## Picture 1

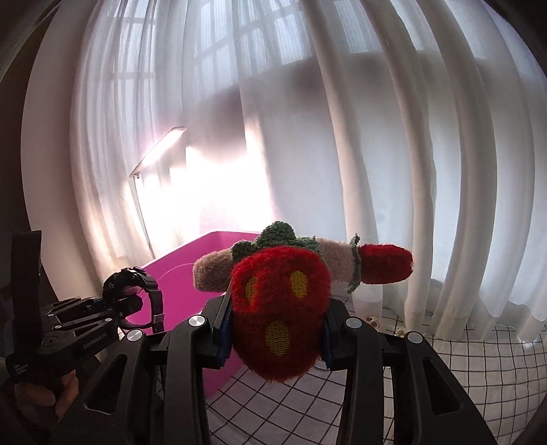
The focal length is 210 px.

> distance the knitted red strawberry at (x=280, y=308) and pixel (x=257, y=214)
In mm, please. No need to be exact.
Roughly 445 mm in a straight line.
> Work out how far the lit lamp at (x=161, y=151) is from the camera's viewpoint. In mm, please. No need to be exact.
The camera is 464 mm from the lit lamp at (x=161, y=151).
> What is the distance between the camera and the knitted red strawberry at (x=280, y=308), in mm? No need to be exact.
83 mm.
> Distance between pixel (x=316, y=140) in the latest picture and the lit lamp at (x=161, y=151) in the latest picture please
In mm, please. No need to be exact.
roughly 392 mm
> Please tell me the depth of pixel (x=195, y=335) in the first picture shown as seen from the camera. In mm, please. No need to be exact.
The camera is 71 mm from pixel (x=195, y=335) in the first picture shown.
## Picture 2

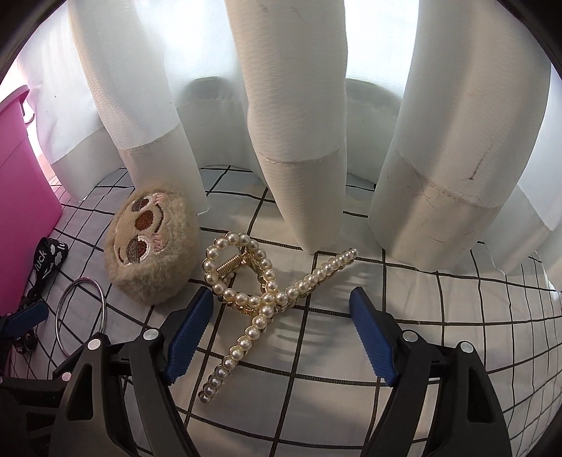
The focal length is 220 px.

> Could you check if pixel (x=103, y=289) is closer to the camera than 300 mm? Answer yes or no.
yes
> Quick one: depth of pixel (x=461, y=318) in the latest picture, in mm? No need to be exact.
I'd say 106 mm.
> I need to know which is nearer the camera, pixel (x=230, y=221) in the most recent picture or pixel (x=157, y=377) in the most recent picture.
Pixel (x=157, y=377) in the most recent picture.
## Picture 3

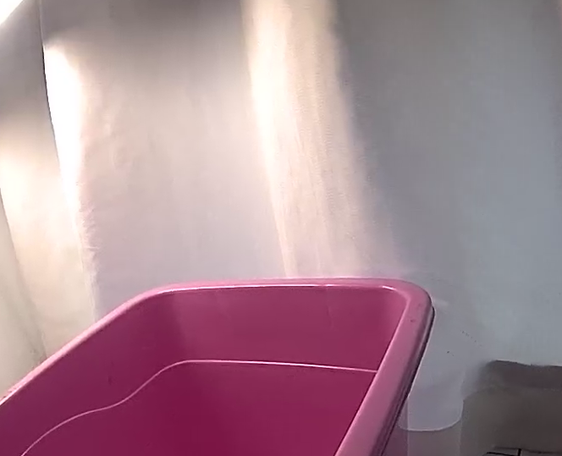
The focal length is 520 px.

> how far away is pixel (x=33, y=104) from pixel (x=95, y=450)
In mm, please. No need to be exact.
It comes to 380 mm.
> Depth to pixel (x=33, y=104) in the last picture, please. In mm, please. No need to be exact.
Close to 528 mm.
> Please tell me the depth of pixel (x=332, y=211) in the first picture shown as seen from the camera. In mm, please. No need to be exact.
Roughly 468 mm.
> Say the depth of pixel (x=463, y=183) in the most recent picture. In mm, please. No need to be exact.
About 370 mm.
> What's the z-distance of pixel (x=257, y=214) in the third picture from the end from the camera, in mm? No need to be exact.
Approximately 519 mm.
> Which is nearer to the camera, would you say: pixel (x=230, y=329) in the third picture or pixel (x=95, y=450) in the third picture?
Pixel (x=95, y=450) in the third picture sits closer.
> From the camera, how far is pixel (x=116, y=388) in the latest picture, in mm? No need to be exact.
It's about 384 mm away.
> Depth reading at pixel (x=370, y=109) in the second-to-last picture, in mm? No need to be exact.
It's roughly 134 mm from the lens.
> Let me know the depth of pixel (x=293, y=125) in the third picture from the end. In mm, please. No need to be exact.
About 414 mm from the camera.
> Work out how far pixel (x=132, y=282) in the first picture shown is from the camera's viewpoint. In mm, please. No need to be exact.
171 mm.
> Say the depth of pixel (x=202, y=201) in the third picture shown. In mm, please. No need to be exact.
Pixel (x=202, y=201) in the third picture shown sits about 487 mm away.
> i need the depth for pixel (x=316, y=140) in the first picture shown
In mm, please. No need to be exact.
Its depth is about 432 mm.
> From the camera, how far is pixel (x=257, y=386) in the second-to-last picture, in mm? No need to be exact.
It's 93 mm away.
